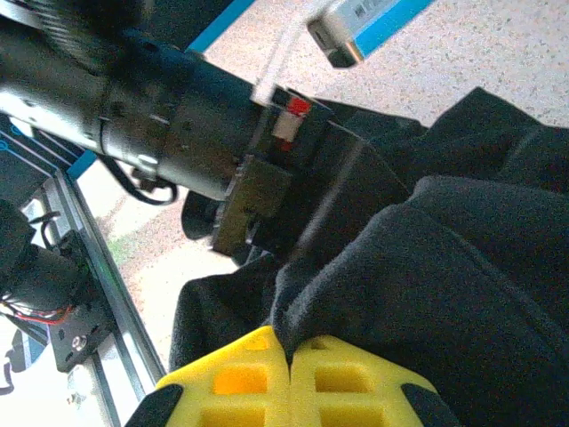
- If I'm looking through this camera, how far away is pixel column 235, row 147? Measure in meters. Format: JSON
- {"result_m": 0.14}
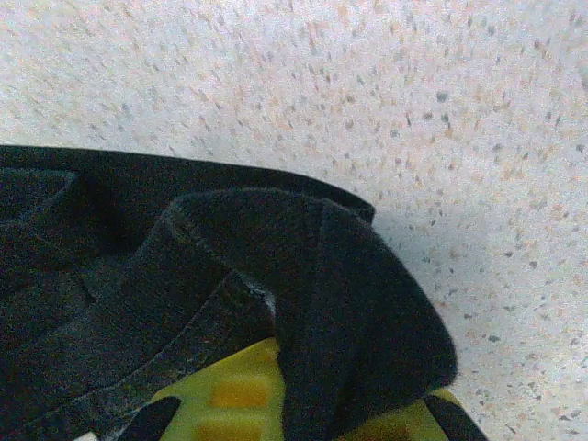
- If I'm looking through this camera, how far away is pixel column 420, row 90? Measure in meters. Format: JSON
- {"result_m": 0.15}
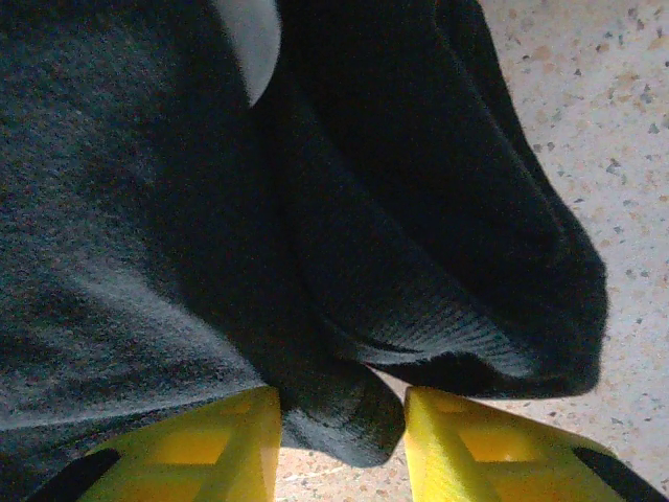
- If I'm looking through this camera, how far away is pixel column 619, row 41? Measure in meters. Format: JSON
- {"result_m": 0.10}
